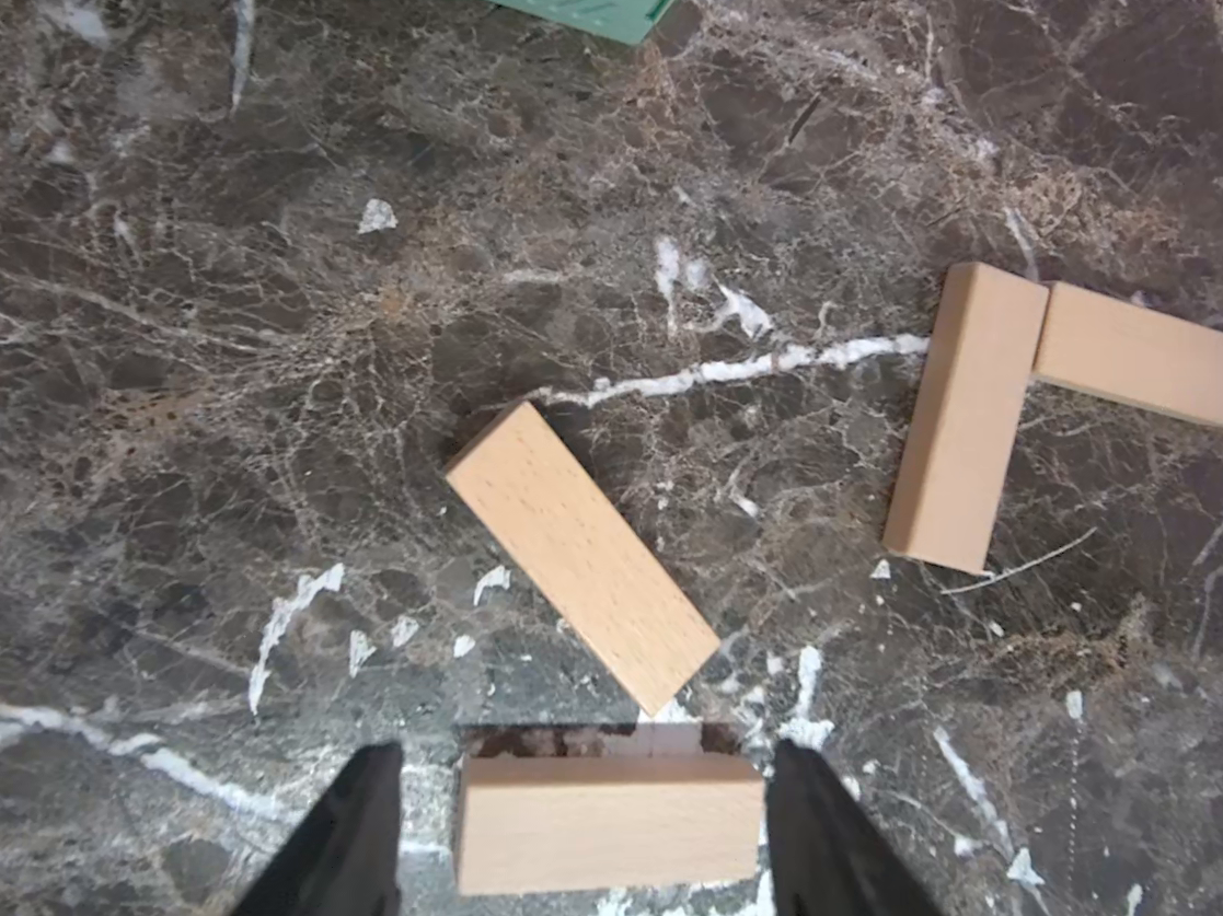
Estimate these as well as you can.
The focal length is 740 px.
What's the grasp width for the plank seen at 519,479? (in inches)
1.1 inches
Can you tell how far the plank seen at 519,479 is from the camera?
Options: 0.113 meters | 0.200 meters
0.200 meters
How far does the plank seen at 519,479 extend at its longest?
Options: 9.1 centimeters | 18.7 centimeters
9.1 centimeters
